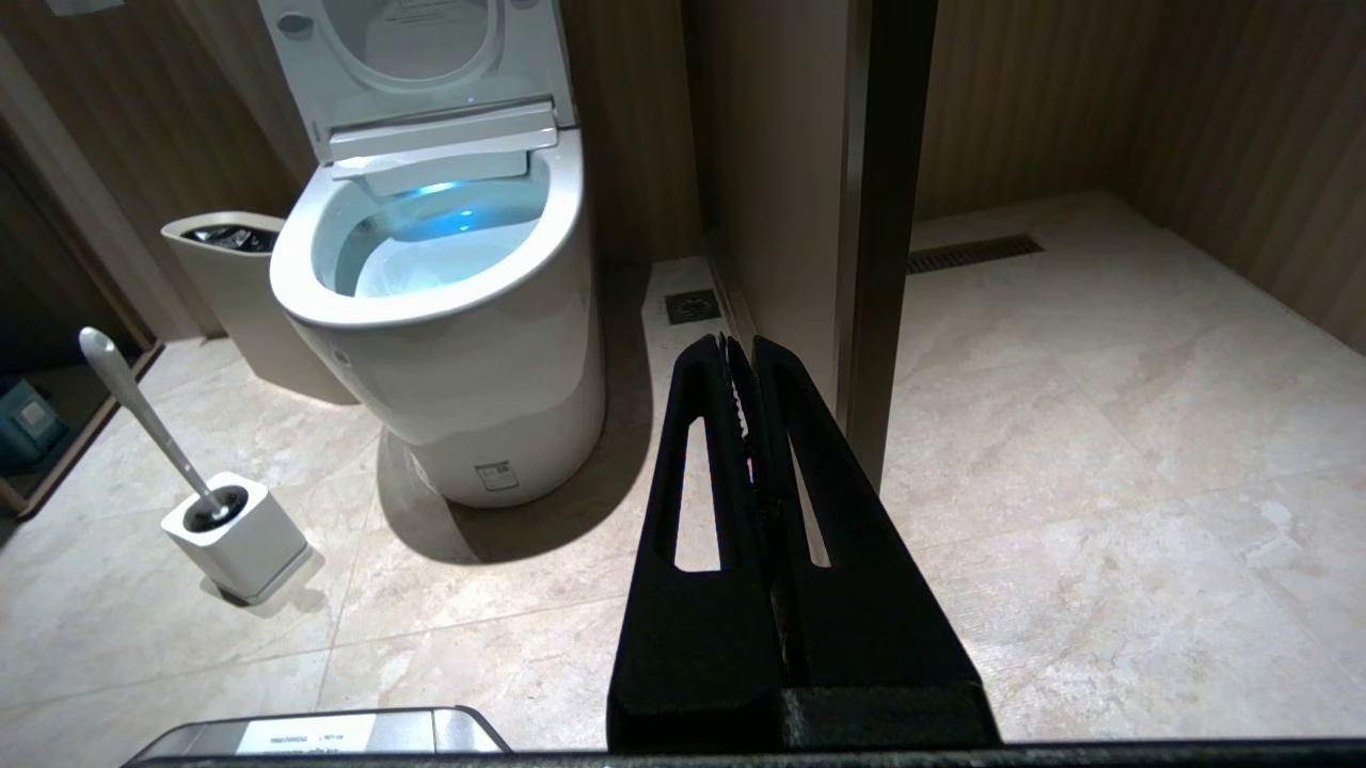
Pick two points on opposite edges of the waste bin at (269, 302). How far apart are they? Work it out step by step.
Real size ≈ 38.3 cm
Edge pixels: (214, 213), (331, 402)
Apparent size = √((331 - 214)² + (402 - 213)²) = 222 px
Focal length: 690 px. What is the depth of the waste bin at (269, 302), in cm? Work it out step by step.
Distance = focal length × real size / apparent size = 690 × 38.3 / 222 = 119.0 cm
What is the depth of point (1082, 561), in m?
0.824
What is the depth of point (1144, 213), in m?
1.384
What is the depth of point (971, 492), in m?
0.917
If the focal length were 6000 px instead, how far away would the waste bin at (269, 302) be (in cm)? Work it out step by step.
Distance = focal length × real size / apparent size = 6000 × 38.3 / 222 = 1035.1 cm
